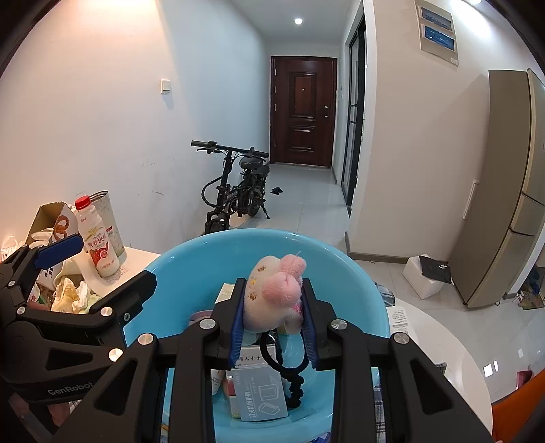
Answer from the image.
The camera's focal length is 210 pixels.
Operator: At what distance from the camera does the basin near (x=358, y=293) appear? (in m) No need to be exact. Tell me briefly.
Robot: In this image, the depth of the basin near (x=358, y=293) is roughly 0.23 m.
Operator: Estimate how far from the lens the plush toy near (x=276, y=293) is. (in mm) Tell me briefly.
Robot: Relative to the camera, the plush toy near (x=276, y=293) sits at a depth of 88 mm.
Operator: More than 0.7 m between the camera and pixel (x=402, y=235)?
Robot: yes
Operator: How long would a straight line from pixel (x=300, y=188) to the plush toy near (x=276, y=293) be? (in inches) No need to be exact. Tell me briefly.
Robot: Straight-line distance, pixel (x=300, y=188) to the plush toy near (x=276, y=293): 113 in.
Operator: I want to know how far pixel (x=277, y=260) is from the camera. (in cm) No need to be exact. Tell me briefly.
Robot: The range from the camera to pixel (x=277, y=260) is 11 cm.
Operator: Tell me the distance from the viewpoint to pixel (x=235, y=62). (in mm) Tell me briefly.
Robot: Looking through the camera, pixel (x=235, y=62) is about 1697 mm away.
